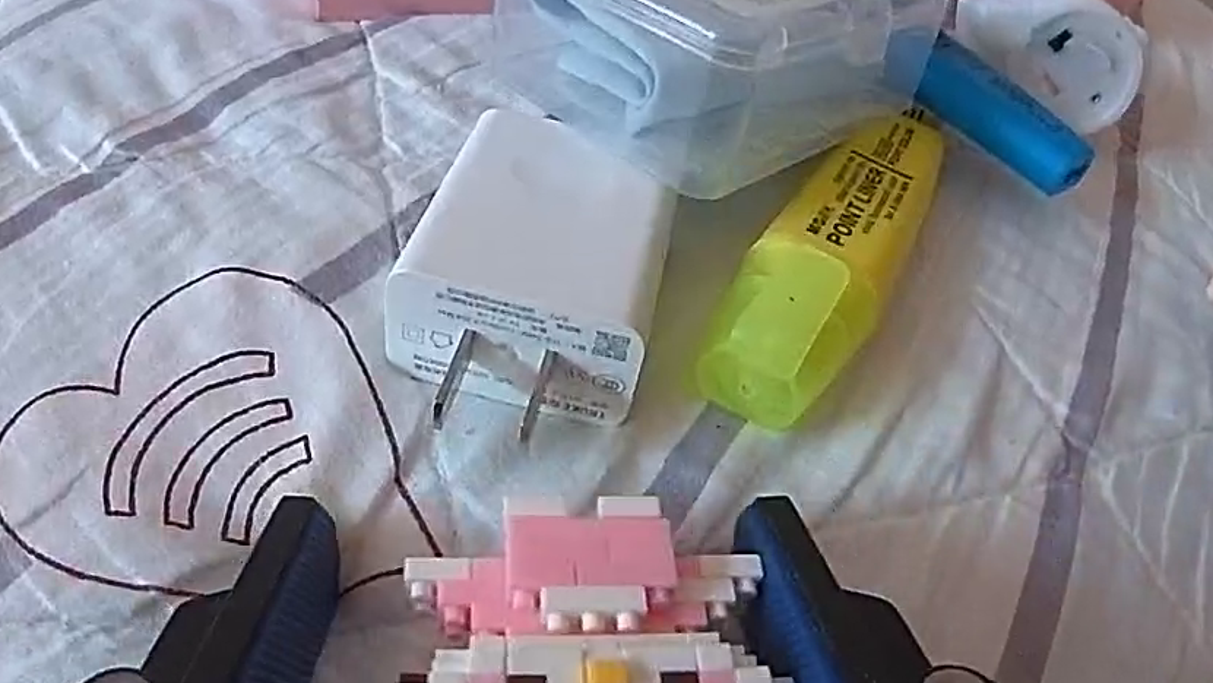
Query: Scanning upward from the bottom edge of the image, which of the blue marker at pixel [1001, 114] or the charger do you hit first?
a: the blue marker
b: the charger
Result: b
Query: If the image were rotated by 180 degrees, would the charger lie to the right or left of the blue marker at pixel [1001, 114]?
a: left
b: right
Result: b
Query: Cropping slivers off the image's lower edge, which object is lost sooner, the blue marker at pixel [1001, 114] or the charger?
a: the blue marker
b: the charger
Result: b
Query: Suppose someone exchanges the positions of the charger and the blue marker at pixel [1001, 114]; where would the blue marker at pixel [1001, 114] sit relative to the charger in the photo, left or right?
a: left
b: right
Result: a
